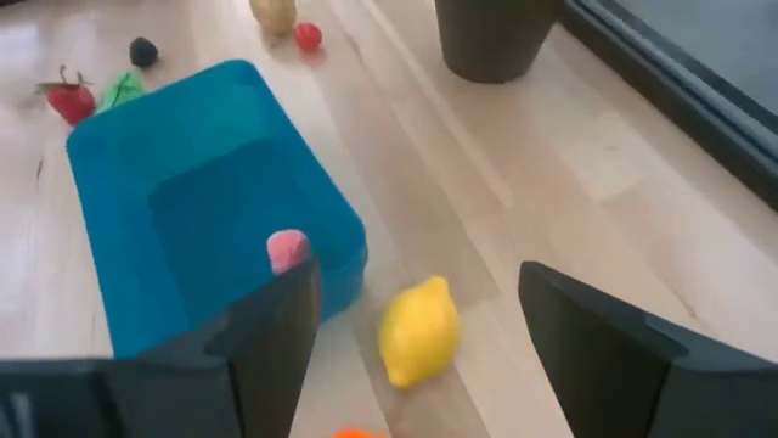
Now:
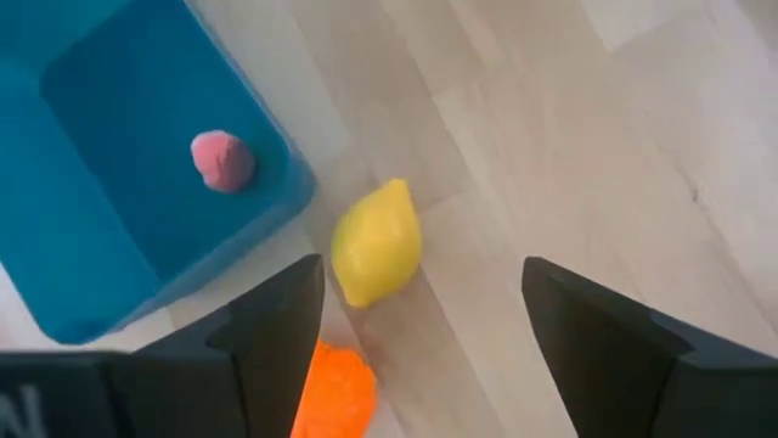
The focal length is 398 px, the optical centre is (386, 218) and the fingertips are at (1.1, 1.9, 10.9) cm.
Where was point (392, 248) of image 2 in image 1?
[434, 330]
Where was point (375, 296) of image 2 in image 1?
[416, 375]
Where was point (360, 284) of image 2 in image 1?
[402, 360]
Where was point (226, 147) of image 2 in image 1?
[298, 241]
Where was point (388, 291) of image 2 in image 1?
[426, 375]
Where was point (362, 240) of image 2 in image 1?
[407, 321]
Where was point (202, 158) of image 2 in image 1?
[275, 249]
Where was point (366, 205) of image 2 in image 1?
[411, 294]
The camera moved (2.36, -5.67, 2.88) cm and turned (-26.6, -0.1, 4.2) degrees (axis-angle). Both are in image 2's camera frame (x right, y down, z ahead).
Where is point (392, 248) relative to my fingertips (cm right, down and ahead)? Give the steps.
Match in image 1: (434, 330)
Lens distortion: small
With the camera's turn undone = (434, 330) rotated by (26.6, 0.1, -4.2) degrees = (435, 138)
Disparity in y = 138 - 248 = -110 px
Pixels from centre = 138 - 218 = -80 px
Depth = (focal length · move down - pixels from centre · move ahead) / disparity = (398 · (-5.67) - (-80) · 2.88) / (-110) = (-2256.66 - (-230.4)) / (-110) = -2026.26 / (-110) = 18.4 cm
Right of the camera = (x - centre x) · depth / focal length = (392 - 386) · 18.4 / 398 = 0.3 cm
Down from the camera = (y - centre y) · depth / focal length = (248 - 218) · 18.4 / 398 = 1.4 cm
From the fingertips = (right, down, depth) - fingertips = (0.3, 1.4, 18.4) - (1.1, 1.9, 10.9) = (-0.8, -0.5, 7.5) cm
Between the fingers? no
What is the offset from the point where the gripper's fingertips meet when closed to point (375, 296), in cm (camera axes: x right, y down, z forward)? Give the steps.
Match in image 1: (416, 375)
Lens distortion: small
With the camera's turn undone = (416, 375) rotated by (26.6, 0.1, -4.2) degrees = (419, 180)
Disparity in y = 180 - 296 = -116 px
Pixels from centre = 180 - 218 = -38 px
Depth = (focal length · move down - pixels from centre · move ahead) / disparity = (398 · (-5.67) - (-38) · 2.88) / (-116) = (-2256.66 - (-109.44)) / (-116) = -2147.22 / (-116) = 18.5 cm
Right of the camera = (x - centre x) · depth / focal length = (375 - 386) · 18.5 / 398 = -0.5 cm
Down from the camera = (y - centre y) · depth / focal length = (296 - 218) · 18.5 / 398 = 3.6 cm
From the fingertips = (right, down, depth) - fingertips = (-0.5, 3.6, 18.5) - (1.1, 1.9, 10.9) = (-1.6, 1.7, 7.6) cm
Between the fingers? no
